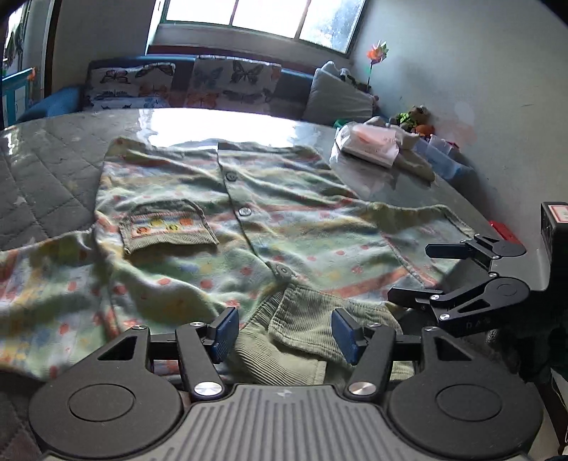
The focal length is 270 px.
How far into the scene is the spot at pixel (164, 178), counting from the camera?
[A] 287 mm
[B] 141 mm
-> A
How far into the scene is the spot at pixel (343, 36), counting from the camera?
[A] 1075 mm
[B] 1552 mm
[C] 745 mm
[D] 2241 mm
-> D
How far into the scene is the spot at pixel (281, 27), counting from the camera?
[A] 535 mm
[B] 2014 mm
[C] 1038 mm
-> B
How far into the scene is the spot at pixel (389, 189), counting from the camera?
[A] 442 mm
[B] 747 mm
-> A
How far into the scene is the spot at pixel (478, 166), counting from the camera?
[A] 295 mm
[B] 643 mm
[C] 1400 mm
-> C
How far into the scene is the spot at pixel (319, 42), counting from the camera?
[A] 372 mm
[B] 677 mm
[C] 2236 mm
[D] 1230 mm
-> C
